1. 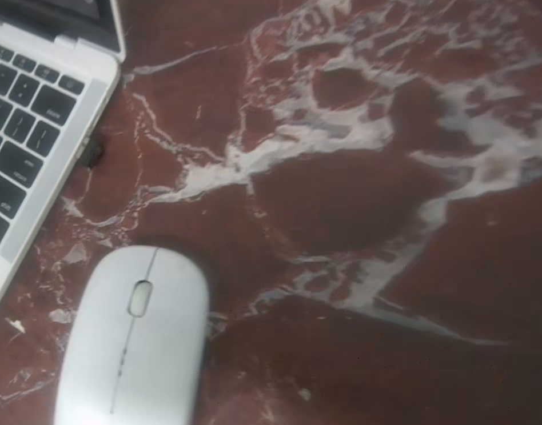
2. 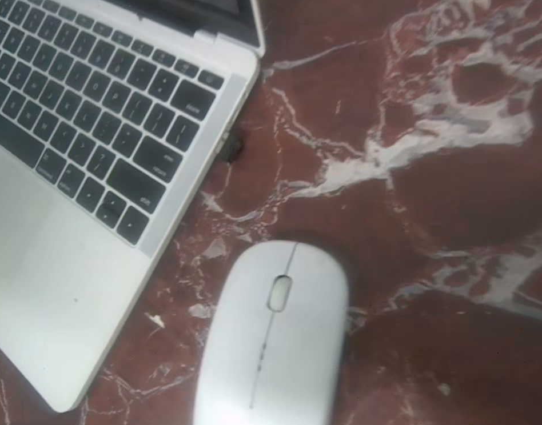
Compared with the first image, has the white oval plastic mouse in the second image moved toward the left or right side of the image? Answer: right
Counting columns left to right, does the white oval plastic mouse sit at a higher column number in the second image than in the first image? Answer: yes
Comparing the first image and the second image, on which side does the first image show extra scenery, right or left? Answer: right
